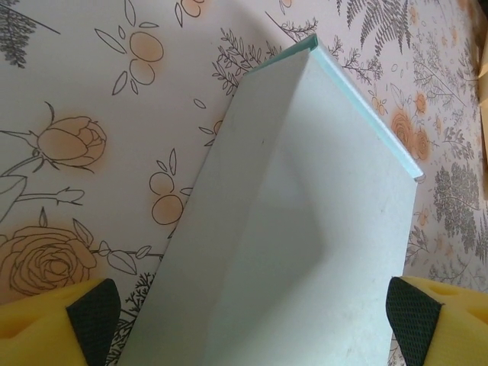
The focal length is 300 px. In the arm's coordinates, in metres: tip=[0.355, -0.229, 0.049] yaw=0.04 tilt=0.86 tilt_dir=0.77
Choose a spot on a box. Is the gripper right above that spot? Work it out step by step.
Box: pixel (305, 229)
Spot straight below the gripper: (252, 292)
Gap right in the picture ≈ 0.016 m
Gap up in the picture ≈ 0.019 m
Picture right, in the arm's axes = (cos(yaw), sin(yaw)) = (cos(0.04), sin(0.04)) = (0.999, 0.040)
Picture up, in the arm's axes = (-sin(yaw), cos(yaw)) = (-0.040, 0.999)
Move = gap right × picture right + gap up × picture up = 0.016 × (0.999, 0.040) + 0.019 × (-0.040, 0.999) = (0.015, 0.020) m
Target = tip + move = (0.355, -0.229) + (0.015, 0.020) = (0.370, -0.209) m
Length of the move = √(0.015² + 0.020²) = 0.025 m
Lined up (within 0.02 m)? 0.025 ≥ 0.02, so no
